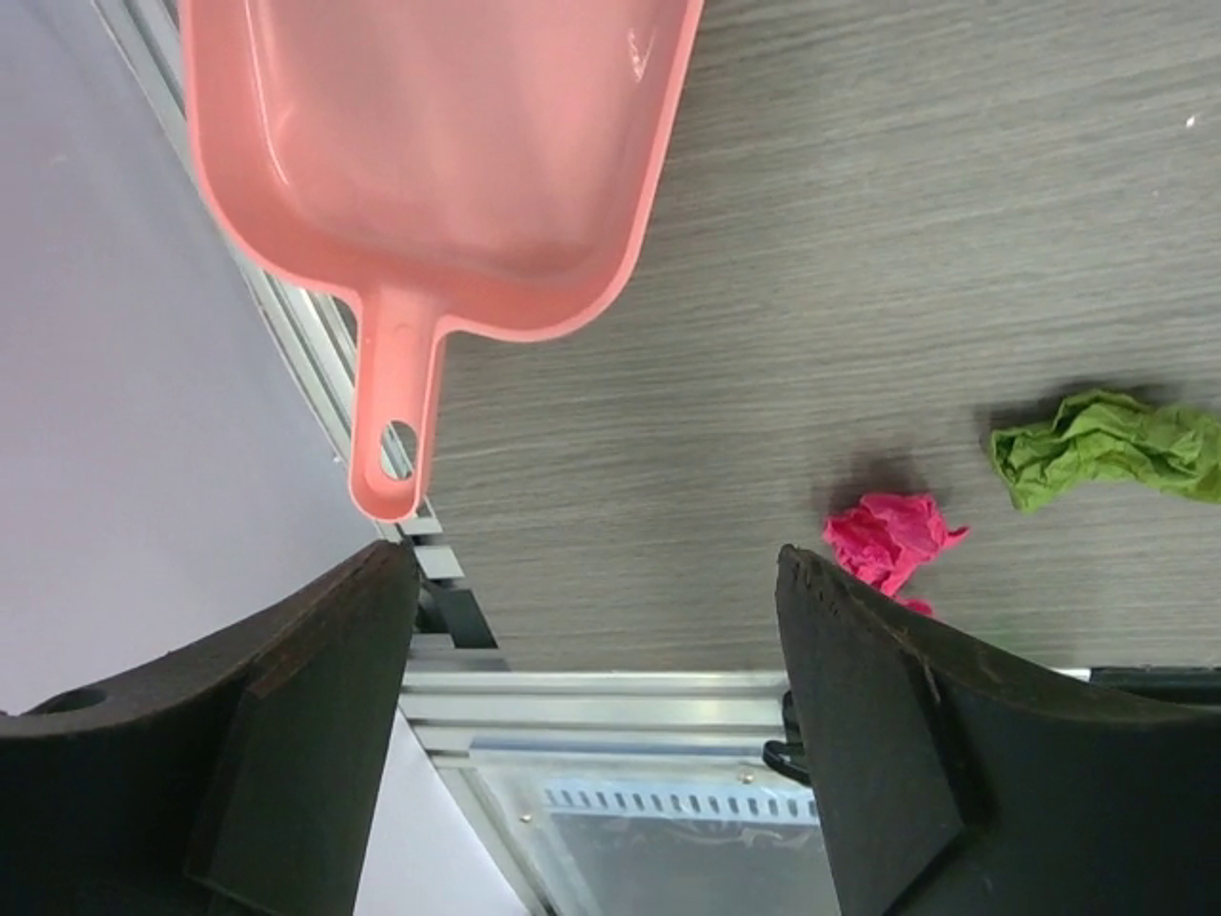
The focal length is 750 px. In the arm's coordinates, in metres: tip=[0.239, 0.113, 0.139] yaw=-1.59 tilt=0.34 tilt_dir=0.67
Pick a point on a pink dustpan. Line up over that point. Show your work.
Pink dustpan: at (443, 163)
Going straight down, the gripper lands at: (681, 305)
Offset right in the image ~ -0.078 m
Offset up in the image ~ 0.042 m
Image right, in the arm's axes = (cos(yaw), sin(yaw)) = (cos(-1.59), sin(-1.59)) = (-0.019, -1.000)
Image up, in the arm's axes = (-sin(yaw), cos(yaw)) = (1.000, -0.019)
Move = offset right * image right + offset up * image up = -0.078 * (-0.019, -1.000) + 0.042 * (1.000, -0.019) = (0.043, 0.077) m
Goal = tip + move = (0.239, 0.113) + (0.043, 0.077) = (0.282, 0.190) m
Distance to move = sqrt(0.043**2 + 0.077**2) = 0.088 m
Lined up before the move (within 0.02 m)? 0.088 >= 0.02, so no
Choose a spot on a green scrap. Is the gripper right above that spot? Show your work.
Green scrap: at (1103, 437)
Going straight down, the gripper lands at: (681, 305)
Offset right in the image ~ 0.135 m
Offset up in the image ~ -0.023 m
Image right, in the arm's axes = (cos(yaw), sin(yaw)) = (cos(-1.59), sin(-1.59)) = (-0.019, -1.000)
Image up, in the arm's axes = (-sin(yaw), cos(yaw)) = (1.000, -0.019)
Move = offset right * image right + offset up * image up = 0.135 * (-0.019, -1.000) + (-0.023) * (1.000, -0.019) = (-0.026, -0.135) m
Goal = tip + move = (0.239, 0.113) + (-0.026, -0.135) = (0.213, -0.022) m
Distance to move = sqrt((-0.026)**2 + (-0.135)**2) = 0.137 m
Lined up (within 0.02 m)? 0.137 >= 0.02, so no
